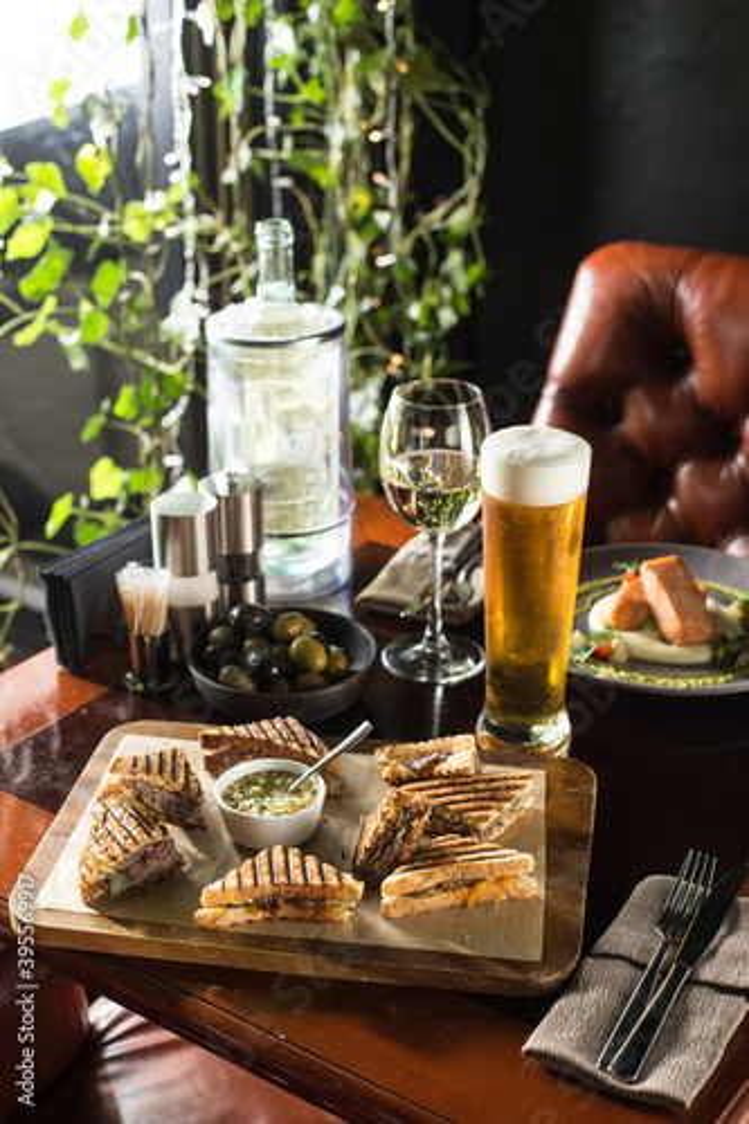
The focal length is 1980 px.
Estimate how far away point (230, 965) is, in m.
1.17
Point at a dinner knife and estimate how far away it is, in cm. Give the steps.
Pixel: (678, 976)
Edge pixels: (619, 1077), (741, 866)
Size in pixels = √((741 - 619)² + (1077 - 866)²) = 244 px
Physical size ≈ 14.4 cm
Depth = focal length · physical size / size in pixels = 1980 · 14.4 / 244 = 116.9 cm
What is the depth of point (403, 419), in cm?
141.3
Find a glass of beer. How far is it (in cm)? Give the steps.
Pixel: (529, 583)
Edge pixels: (522, 749), (536, 425)
Size in pixels = √((536 - 522)² + (749 - 425)²) = 324 px
Physical size ≈ 21.9 cm
Depth = focal length · physical size / size in pixels = 1980 · 21.9 / 324 = 133.8 cm
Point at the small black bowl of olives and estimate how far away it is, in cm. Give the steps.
Pixel: (282, 662)
Edge pixels: (187, 666), (374, 659)
Size in pixels = √((374 - 187)² + (666 - 659)²) = 187 px
Physical size ≈ 13.4 cm
Depth = focal length · physical size / size in pixels = 1980 · 13.4 / 187 = 141.9 cm
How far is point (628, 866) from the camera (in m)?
1.26
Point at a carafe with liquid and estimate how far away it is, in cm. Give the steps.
Pixel: (284, 421)
Edge pixels: (257, 223), (311, 596)
Size in pixels = √((311 - 257)² + (596 - 223)²) = 377 px
Physical size ≈ 30.6 cm
Depth = focal length · physical size / size in pixels = 1980 · 30.6 / 377 = 160.7 cm
